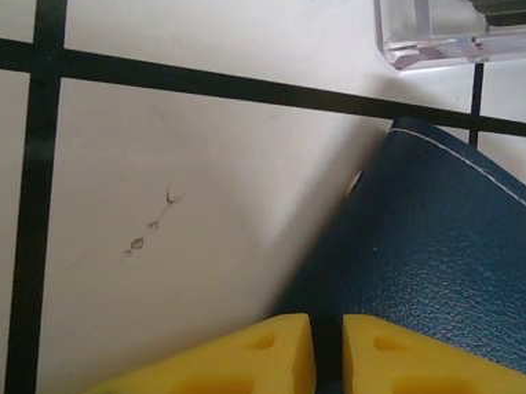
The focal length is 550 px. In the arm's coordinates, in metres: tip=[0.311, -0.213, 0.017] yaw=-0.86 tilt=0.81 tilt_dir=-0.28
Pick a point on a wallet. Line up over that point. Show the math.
Wallet: pixel (438, 247)
Spot straight below the gripper: (323, 339)
Offset right in the picture ~ 0.022 m
Offset up in the picture ~ 0.014 m
Picture right, in the arm's axes = (cos(yaw), sin(yaw)) = (cos(-0.86), sin(-0.86)) = (0.652, -0.758)
Picture up, in the arm's axes = (-sin(yaw), cos(yaw)) = (0.758, 0.652)
Move = offset right * picture right + offset up * picture up = 0.022 * (0.652, -0.758) + 0.014 * (0.758, 0.652) = (0.025, -0.008) m
Target = tip + move = (0.311, -0.213) + (0.025, -0.008) = (0.336, -0.221) m
Length of the move = sqrt(0.025**2 + (-0.008)**2) = 0.026 m
Lined up to begin with (within 0.02 m)? 0.026 >= 0.02, so no
